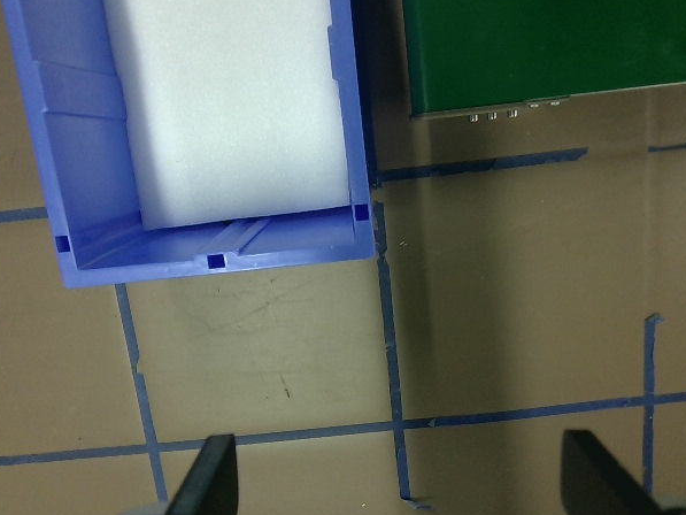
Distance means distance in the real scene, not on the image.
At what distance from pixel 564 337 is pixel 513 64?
0.26 metres

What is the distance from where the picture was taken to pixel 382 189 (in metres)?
0.46

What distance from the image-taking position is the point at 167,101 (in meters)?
0.42

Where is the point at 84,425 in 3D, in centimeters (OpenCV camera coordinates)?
(-25.4, 16.5, 52.9)

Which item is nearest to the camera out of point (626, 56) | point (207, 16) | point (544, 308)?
point (626, 56)

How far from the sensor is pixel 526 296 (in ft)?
1.58

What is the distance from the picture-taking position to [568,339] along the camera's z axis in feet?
1.60

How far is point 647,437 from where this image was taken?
509 mm

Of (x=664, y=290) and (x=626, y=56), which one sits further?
(x=664, y=290)

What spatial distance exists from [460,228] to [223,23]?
0.26 metres

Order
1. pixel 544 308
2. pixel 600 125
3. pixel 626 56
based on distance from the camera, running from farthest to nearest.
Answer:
pixel 544 308, pixel 600 125, pixel 626 56

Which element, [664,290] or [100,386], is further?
[100,386]

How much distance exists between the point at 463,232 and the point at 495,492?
26.7cm

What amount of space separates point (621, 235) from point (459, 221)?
0.472 feet

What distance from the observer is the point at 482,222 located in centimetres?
46.7

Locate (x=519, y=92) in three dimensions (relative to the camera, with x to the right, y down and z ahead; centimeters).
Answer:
(12.6, -11.8, 37.6)

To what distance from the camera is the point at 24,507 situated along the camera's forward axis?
1.816ft

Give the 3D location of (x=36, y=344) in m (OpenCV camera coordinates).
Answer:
(-0.291, 0.082, 0.510)

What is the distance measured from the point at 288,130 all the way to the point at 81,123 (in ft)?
0.49

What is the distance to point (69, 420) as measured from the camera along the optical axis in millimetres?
528

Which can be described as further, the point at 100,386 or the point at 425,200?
the point at 100,386

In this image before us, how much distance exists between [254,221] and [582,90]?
268 mm

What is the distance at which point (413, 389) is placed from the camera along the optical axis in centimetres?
50.6
